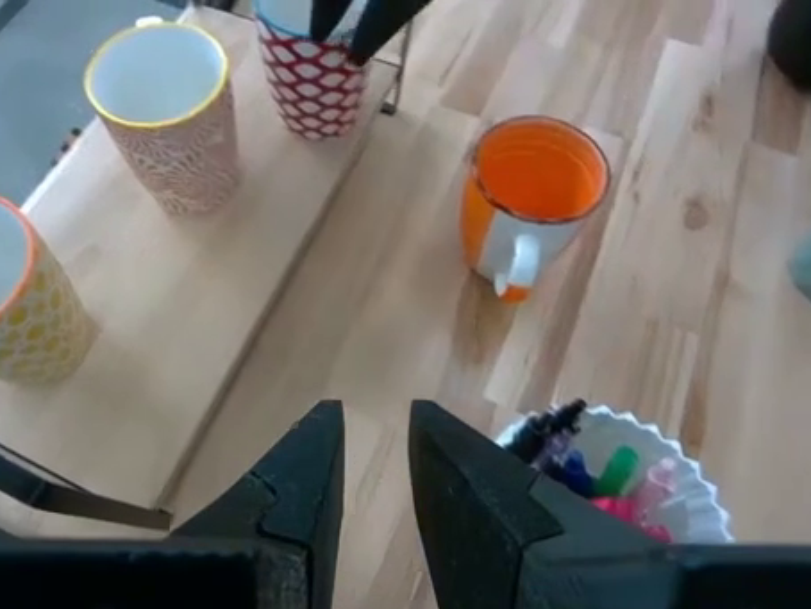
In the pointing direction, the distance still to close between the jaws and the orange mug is 12.6 inches.
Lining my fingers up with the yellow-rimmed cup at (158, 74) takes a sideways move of 4.8 inches left.
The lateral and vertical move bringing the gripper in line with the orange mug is 5.3 inches right and 0.5 inches up.
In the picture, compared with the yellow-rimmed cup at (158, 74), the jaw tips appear lower.
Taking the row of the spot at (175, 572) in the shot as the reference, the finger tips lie above it.
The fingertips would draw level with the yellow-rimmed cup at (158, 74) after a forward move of 12.1 inches.
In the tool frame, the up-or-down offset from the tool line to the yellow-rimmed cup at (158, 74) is 3.2 inches up.
